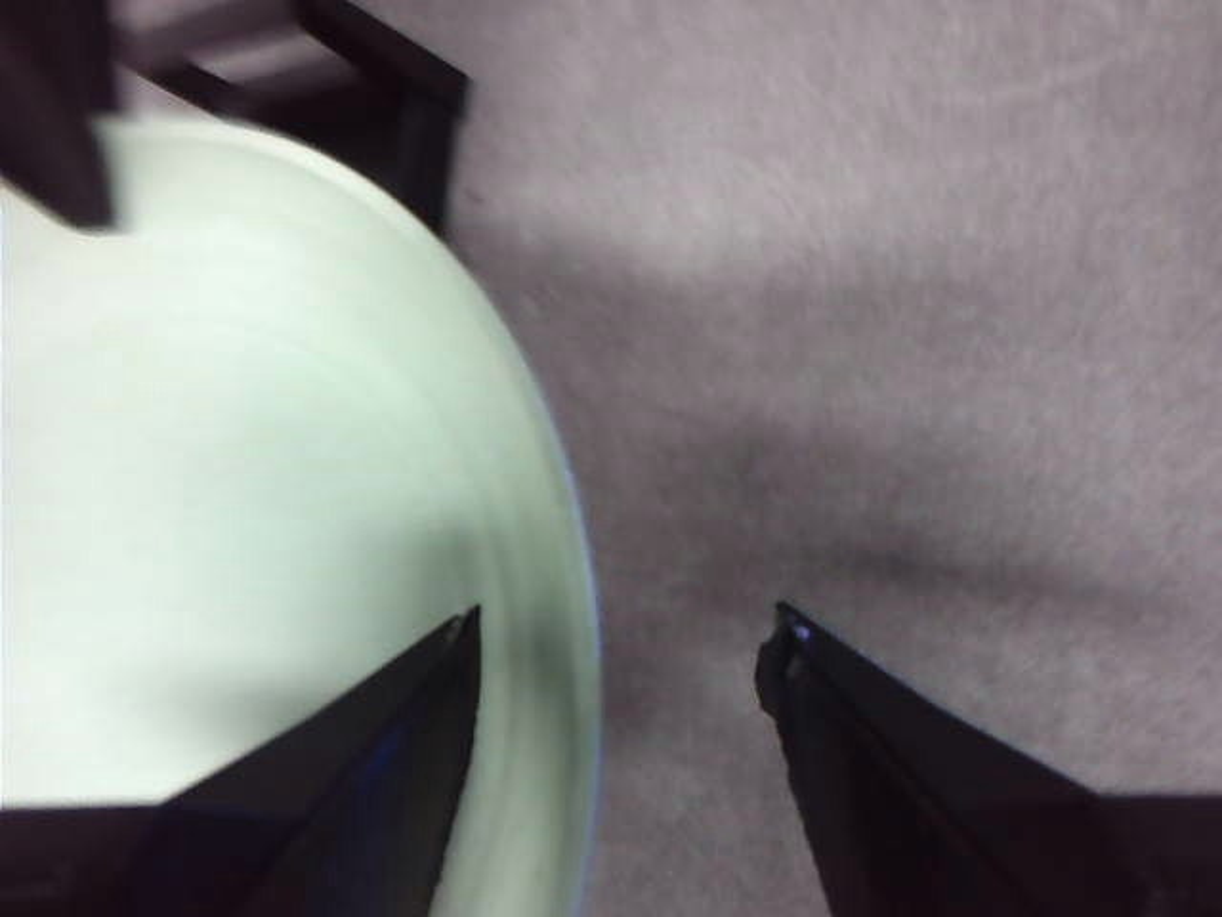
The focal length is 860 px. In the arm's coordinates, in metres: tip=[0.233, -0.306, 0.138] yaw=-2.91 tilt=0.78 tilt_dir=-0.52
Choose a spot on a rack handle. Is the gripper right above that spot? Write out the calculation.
Rack handle: at (390, 106)
Going straight down, the gripper lands at: (903, 613)
Error right in the picture ≈ -0.174 m
Error up in the picture ≈ 0.189 m
Picture right, in the arm's axes = (cos(yaw), sin(yaw)) = (cos(-2.91), sin(-2.91)) = (-0.973, -0.230)
Picture up, in the arm's axes = (-sin(yaw), cos(yaw)) = (0.230, -0.973)
Move = error right × picture right + error up × picture up = -0.174 × (-0.973, -0.230) + 0.189 × (0.230, -0.973) = (0.213, -0.144) m
Target = tip + move = (0.233, -0.306) + (0.213, -0.144) = (0.446, -0.450) m
Distance to move = √(0.213² + (-0.144)²) = 0.257 m
Lined up (within 0.02 m)? 0.257 ≥ 0.02, so no
